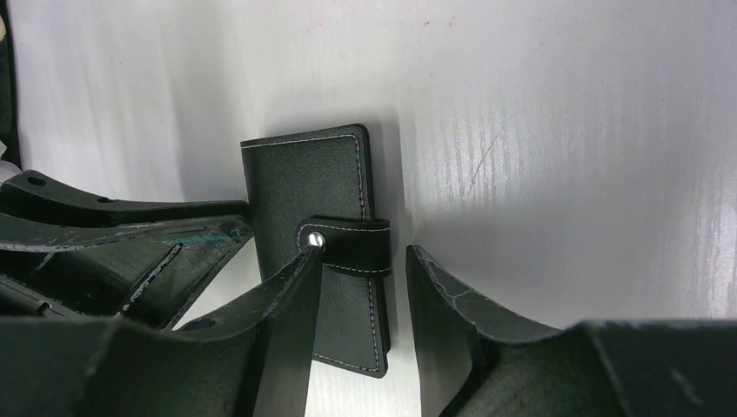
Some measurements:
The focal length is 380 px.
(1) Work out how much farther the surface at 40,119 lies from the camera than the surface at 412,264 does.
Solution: 31.1 cm
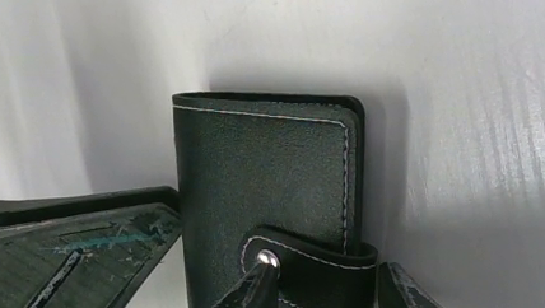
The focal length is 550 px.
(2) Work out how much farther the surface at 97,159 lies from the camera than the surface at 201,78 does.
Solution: 6.7 cm
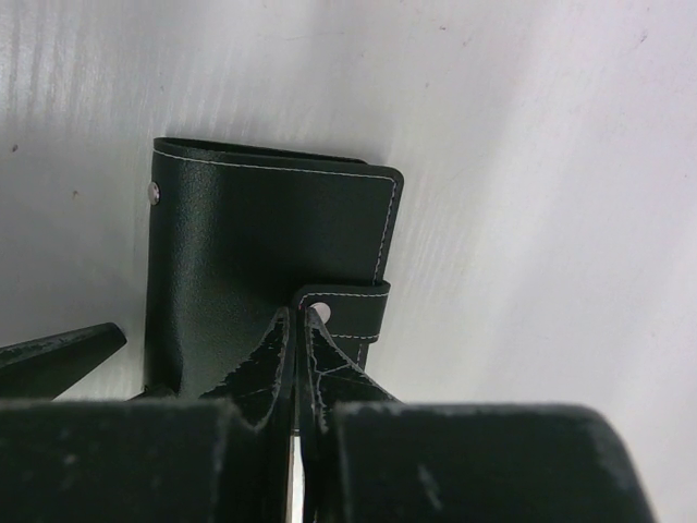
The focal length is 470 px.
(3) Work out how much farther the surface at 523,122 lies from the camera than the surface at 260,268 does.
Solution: 2.6 cm
